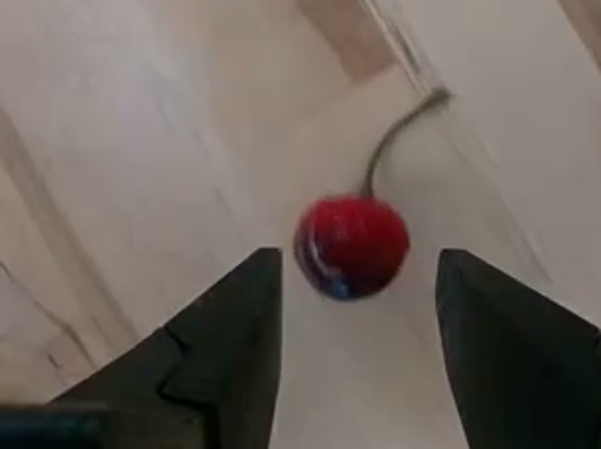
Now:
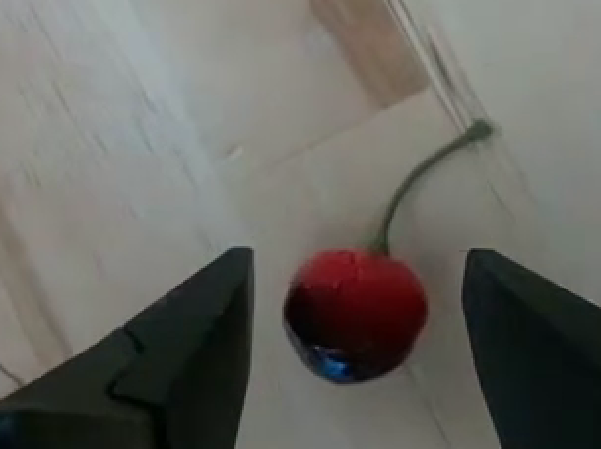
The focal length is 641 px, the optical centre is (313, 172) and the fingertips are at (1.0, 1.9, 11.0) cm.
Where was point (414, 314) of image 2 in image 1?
[399, 245]
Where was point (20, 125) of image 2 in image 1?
[55, 113]
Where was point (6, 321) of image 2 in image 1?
[54, 278]
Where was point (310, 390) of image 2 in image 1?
[317, 311]
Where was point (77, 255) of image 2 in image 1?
[113, 221]
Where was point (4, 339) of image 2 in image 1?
[53, 292]
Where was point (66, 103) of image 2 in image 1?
[94, 93]
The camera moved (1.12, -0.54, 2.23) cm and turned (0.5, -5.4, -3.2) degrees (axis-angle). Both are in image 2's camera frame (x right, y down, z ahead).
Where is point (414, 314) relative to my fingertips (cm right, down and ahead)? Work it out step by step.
Match in image 1: (399, 245)
Lens distortion: small
Without the rotation = (399, 245) rotated by (-0.5, 5.4, 3.2) degrees = (457, 258)
Disparity in y = 258 - 314 = -56 px
Pixels from centre = 258 - 172 = 86 px
Depth = (focal length * move down - pixels from centre * move ahead) / disparity = (641 * (-0.54) - 86 * 2.23) / (-56) = (-346.14 - 191.78) / (-56) = -537.92 / (-56) = 9.6 cm
Right of the camera = (x - centre x) * depth / focal length = (414 - 313) * 9.6 / 641 = 1.5 cm
Down from the camera = (y - centre y) * depth / focal length = (314 - 172) * 9.6 / 641 = 2.1 cm
From the fingertips = (right, down, depth) - fingertips = (1.5, 2.1, 9.6) - (1.0, 1.9, 11.0) = (0.5, 0.2, -1.4) cm
Would closing now pinch that exact spot? yes
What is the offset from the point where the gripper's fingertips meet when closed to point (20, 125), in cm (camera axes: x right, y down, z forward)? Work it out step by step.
Match in image 1: (55, 113)
Lens distortion: small
Without the rotation = (55, 113) rotated by (-0.5, 5.4, 3.2) degrees = (126, 108)
Disparity in x = 126 - 20 = 106 px
Pixels from centre = 126 - 313 = -187 px
Depth = (focal length * move right - pixels from centre * move ahead) / disparity = (641 * 1.12 - (-187) * 2.23) / 106 = (717.92 - (-417.01)) / 106 = 1134.93 / 106 = 10.7 cm
Right of the camera = (x - centre x) * depth / focal length = (20 - 313) * 10.7 / 641 = -4.9 cm
Down from the camera = (y - centre y) * depth / focal length = (125 - 172) * 10.7 / 641 = -0.8 cm
From the fingertips = (right, down, depth) - fingertips = (-4.9, -0.8, 10.7) - (1.0, 1.9, 11.0) = (-5.9, -2.7, -0.3) cm
Would closing now pinch that exact spot? no
